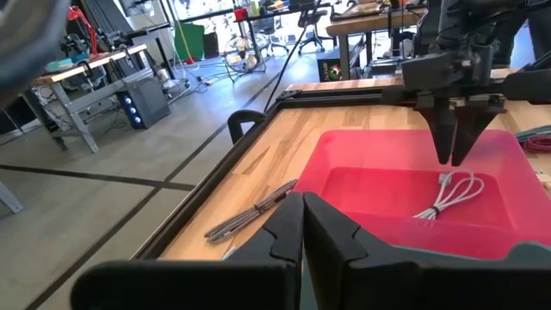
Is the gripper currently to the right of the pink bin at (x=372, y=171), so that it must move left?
No
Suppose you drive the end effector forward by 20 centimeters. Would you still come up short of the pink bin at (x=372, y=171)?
Yes
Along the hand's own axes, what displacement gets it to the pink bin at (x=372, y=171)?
14.7 centimeters to the right, then 12.4 centimeters down, then 33.2 centimeters forward
